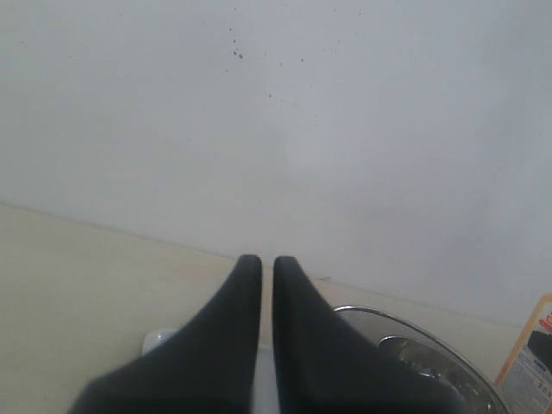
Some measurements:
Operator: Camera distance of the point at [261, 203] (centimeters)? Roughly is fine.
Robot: Somewhere near 69 centimeters.
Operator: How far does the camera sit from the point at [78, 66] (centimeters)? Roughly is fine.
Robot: Looks like 58 centimeters.
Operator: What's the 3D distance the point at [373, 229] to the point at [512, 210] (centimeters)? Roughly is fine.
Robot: ~26 centimeters
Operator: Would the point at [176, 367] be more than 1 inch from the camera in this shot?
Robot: yes
